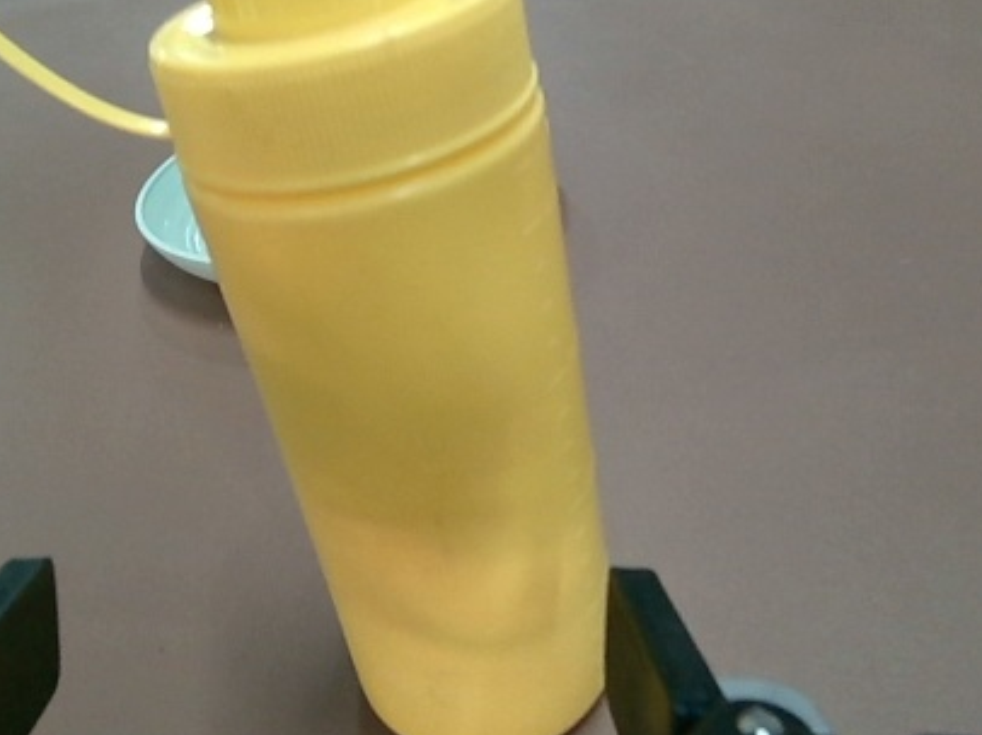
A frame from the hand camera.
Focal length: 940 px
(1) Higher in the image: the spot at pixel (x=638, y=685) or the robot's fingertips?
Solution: the robot's fingertips
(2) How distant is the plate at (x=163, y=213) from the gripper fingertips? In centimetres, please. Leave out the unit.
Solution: 32
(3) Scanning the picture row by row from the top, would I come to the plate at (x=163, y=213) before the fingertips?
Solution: yes
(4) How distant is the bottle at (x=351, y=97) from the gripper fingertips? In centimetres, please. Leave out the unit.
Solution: 9
